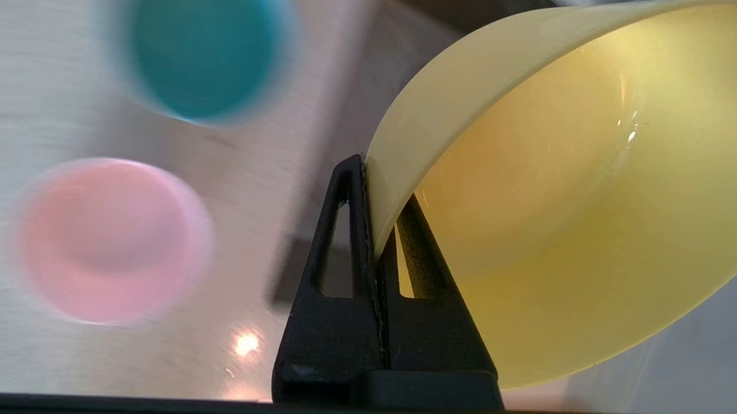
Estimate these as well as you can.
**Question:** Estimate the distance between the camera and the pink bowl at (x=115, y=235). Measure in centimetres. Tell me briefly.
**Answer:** The camera is 32.2 cm from the pink bowl at (x=115, y=235).

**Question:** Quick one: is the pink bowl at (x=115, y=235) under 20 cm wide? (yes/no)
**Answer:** yes

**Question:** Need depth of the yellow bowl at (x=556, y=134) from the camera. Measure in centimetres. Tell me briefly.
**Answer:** Maybe 15.3 cm.

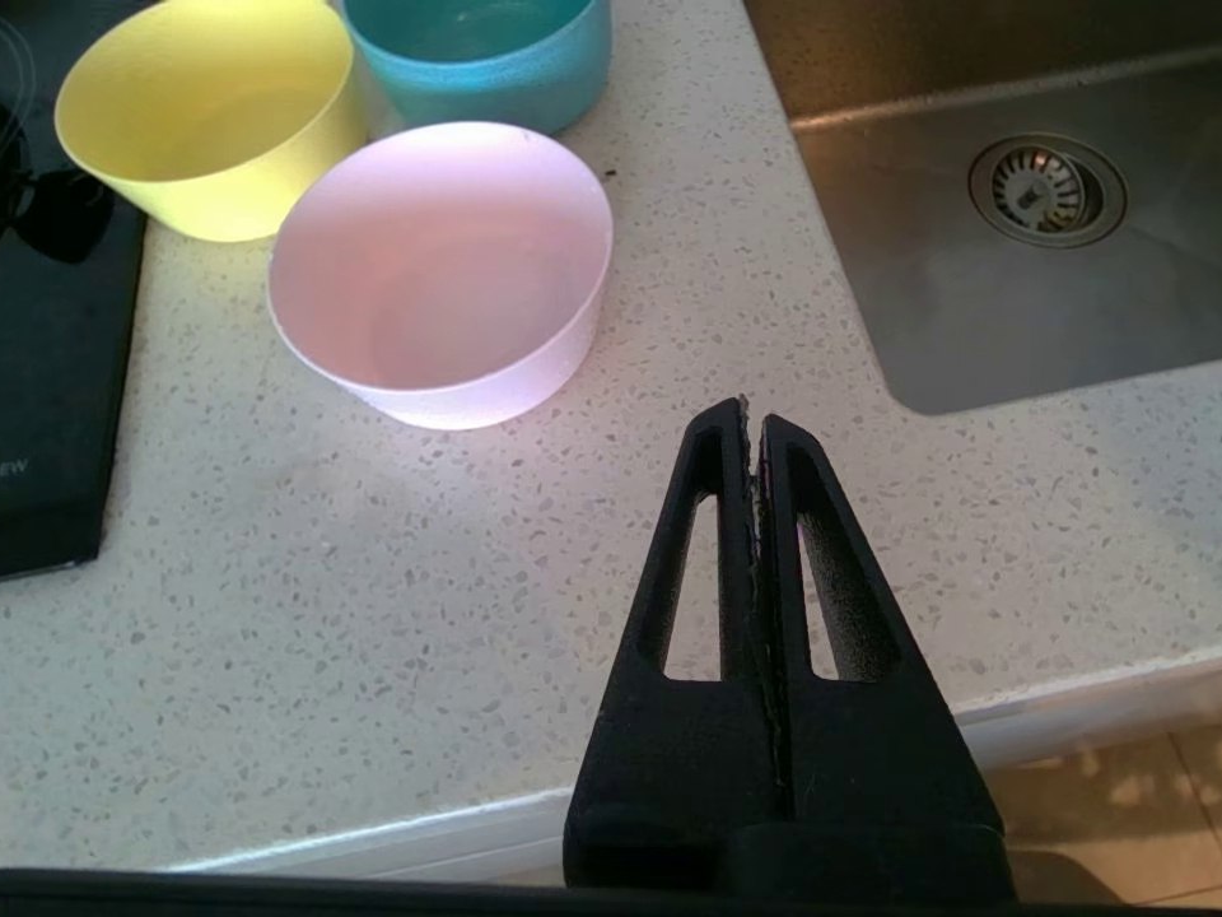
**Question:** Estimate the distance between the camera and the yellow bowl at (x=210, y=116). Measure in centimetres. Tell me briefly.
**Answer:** The camera is 37.2 cm from the yellow bowl at (x=210, y=116).

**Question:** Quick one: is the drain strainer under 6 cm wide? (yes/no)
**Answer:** no

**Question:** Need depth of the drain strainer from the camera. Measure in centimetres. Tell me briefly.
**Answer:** Maybe 64.8 cm.

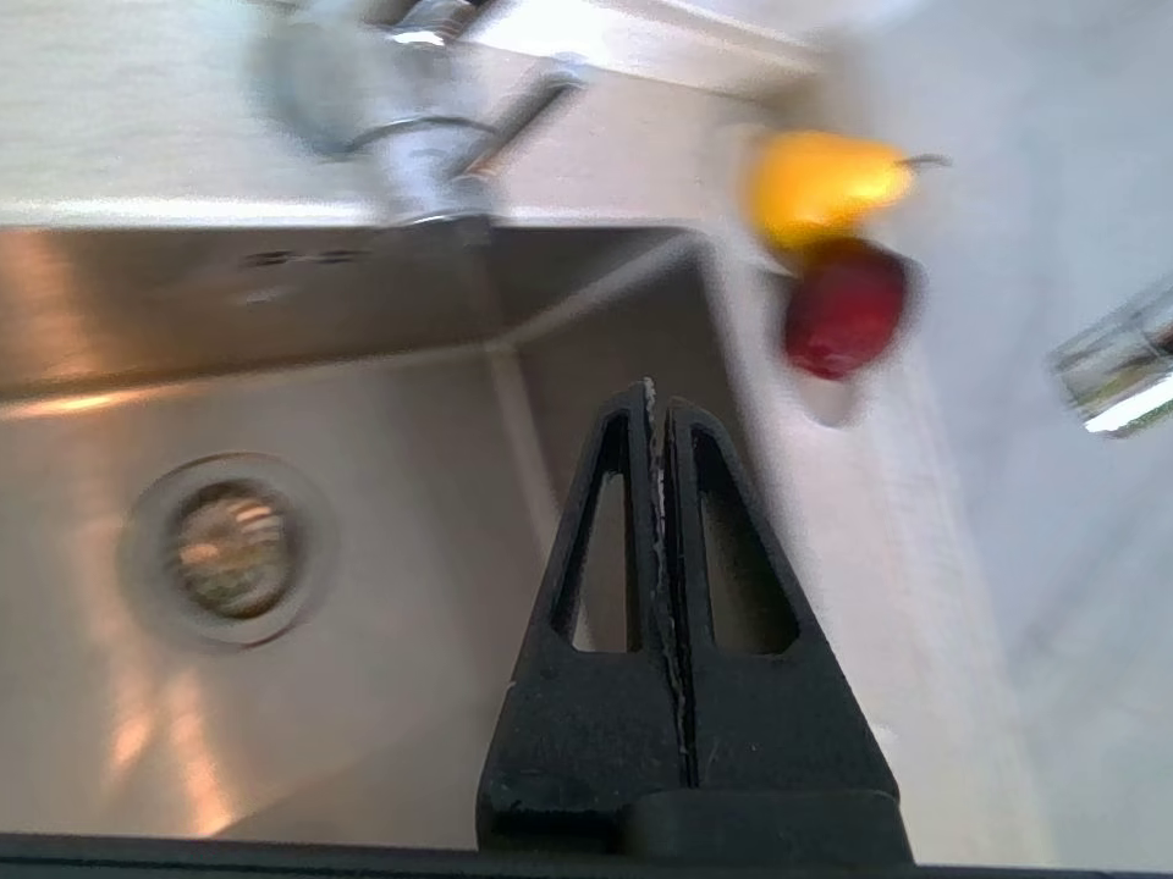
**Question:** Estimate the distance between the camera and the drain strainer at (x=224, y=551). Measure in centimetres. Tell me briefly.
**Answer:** The camera is 49.0 cm from the drain strainer at (x=224, y=551).

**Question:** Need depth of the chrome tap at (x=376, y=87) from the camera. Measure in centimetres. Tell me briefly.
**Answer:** Maybe 26.6 cm.

